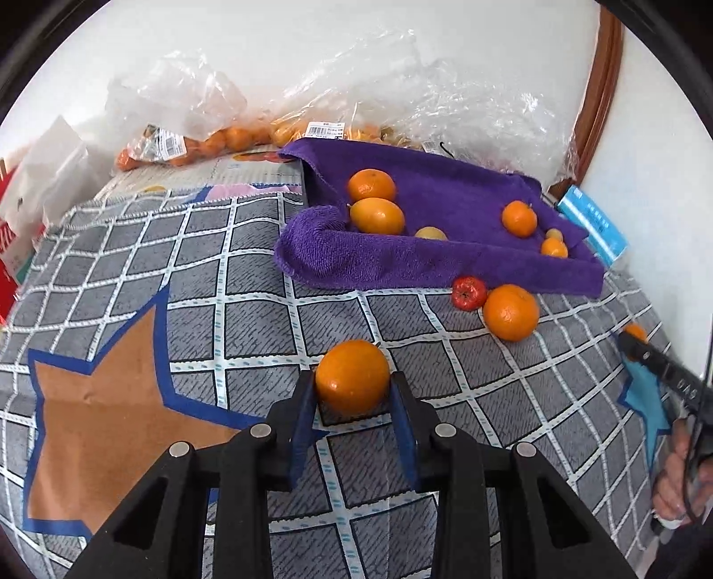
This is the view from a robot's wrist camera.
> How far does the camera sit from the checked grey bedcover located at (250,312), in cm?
13.7 cm, roughly.
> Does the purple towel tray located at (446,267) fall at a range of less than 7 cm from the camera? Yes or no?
No.
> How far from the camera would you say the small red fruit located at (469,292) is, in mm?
Close to 164 mm.
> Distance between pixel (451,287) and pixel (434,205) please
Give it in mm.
About 124 mm, straight-line.
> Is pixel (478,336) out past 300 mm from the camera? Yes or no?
No.
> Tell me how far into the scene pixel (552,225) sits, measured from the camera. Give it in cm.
Pixel (552,225) sits about 27.6 cm away.
